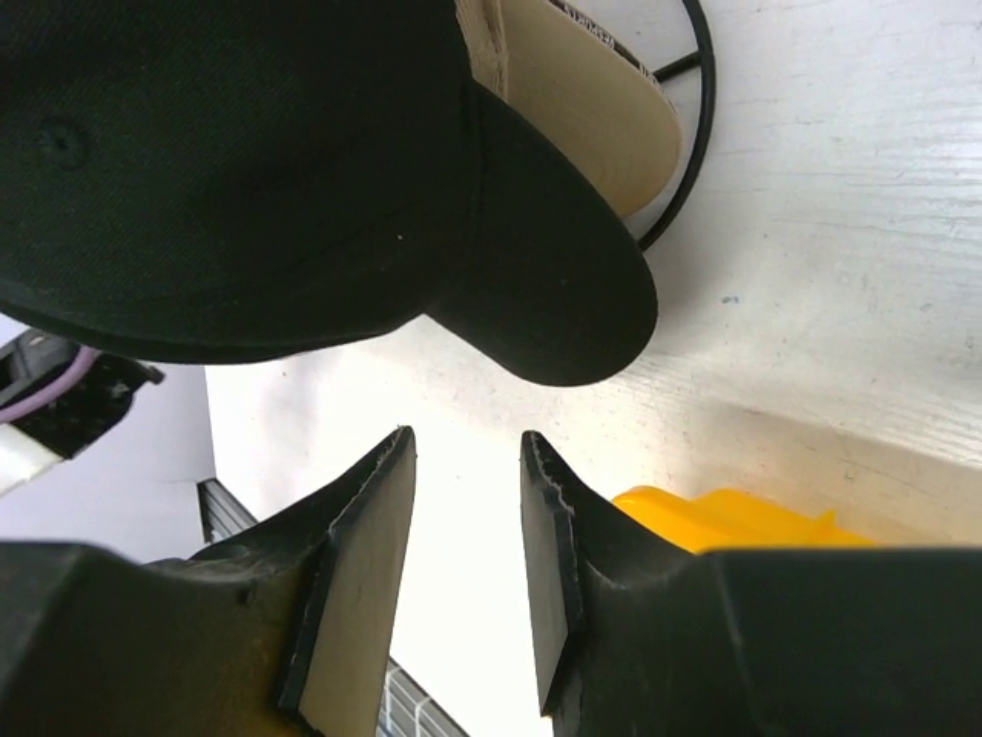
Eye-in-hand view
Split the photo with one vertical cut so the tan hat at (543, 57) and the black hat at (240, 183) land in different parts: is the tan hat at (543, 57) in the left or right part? Right
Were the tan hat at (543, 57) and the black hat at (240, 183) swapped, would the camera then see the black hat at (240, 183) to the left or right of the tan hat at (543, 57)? Right
